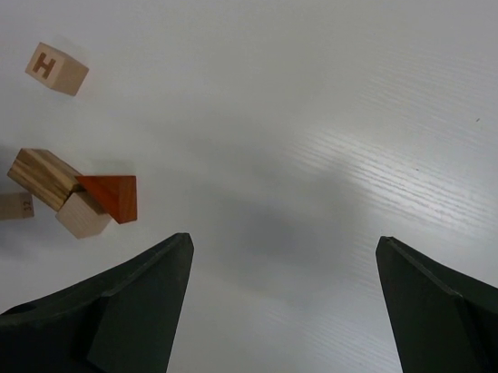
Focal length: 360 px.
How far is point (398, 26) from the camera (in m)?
0.29
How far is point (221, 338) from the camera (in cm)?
32.7
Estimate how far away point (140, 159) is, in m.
0.33
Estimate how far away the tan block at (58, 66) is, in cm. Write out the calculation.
Real size ~ 3.2 cm
Opposite edges: (48, 86), (65, 53)
Size in pixels = sqrt((65 - 48)**2 + (86 - 53)**2) = 37 px
Distance = focal length * real size / size in pixels = 360 * 3.2 / 37 = 31.1 cm
